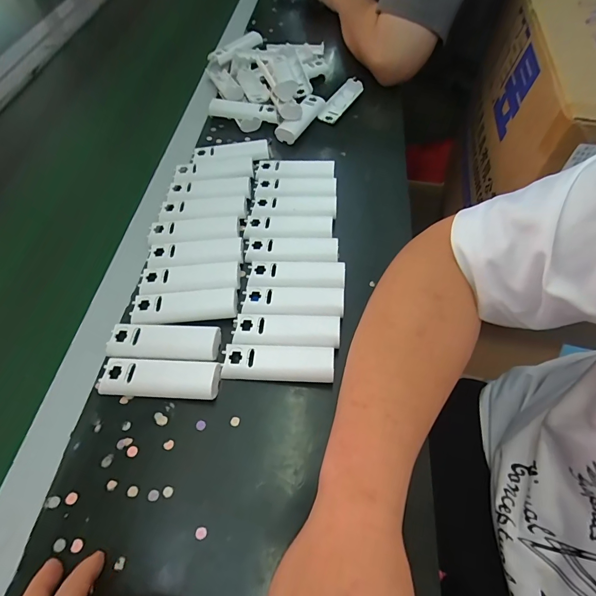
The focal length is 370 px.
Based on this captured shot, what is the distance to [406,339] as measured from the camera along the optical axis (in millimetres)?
284

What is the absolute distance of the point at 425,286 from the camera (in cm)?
30.3

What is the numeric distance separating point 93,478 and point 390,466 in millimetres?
232

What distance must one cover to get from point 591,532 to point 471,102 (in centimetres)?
98.2

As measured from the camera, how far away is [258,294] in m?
0.381

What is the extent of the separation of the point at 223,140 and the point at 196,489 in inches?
17.64

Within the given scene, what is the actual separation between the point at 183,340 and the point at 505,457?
1.111 ft

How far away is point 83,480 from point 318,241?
1.016 feet

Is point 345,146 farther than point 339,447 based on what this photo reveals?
Yes

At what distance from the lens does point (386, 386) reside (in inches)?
10.79

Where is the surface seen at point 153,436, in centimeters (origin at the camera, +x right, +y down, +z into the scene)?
(-12.3, 11.7, 31.7)

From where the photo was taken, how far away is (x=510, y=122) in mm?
504

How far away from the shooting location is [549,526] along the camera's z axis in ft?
1.036

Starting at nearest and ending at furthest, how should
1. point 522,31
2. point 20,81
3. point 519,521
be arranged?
point 519,521 < point 522,31 < point 20,81

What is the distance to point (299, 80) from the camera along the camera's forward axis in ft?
1.870

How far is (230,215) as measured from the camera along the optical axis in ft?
1.427

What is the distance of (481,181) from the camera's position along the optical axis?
59.7 centimetres

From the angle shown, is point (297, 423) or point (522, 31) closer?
point (297, 423)

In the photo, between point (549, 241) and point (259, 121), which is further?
point (259, 121)

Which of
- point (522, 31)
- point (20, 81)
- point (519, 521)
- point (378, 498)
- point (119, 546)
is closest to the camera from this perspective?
point (378, 498)

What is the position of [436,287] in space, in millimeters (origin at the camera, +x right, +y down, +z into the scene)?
(113, -9, 300)

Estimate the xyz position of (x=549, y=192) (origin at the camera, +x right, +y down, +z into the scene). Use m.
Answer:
(0.180, -0.076, 0.260)

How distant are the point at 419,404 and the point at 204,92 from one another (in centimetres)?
56.8
